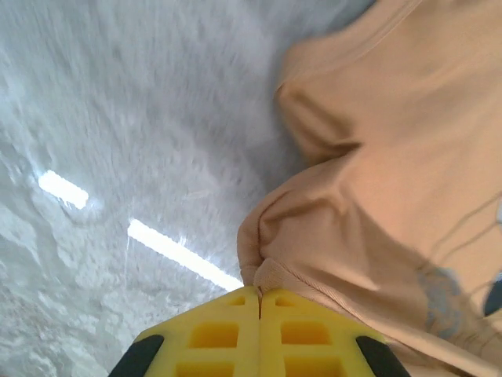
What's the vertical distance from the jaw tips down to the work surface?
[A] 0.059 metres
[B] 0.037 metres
A
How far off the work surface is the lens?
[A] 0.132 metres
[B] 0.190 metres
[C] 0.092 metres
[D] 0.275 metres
A
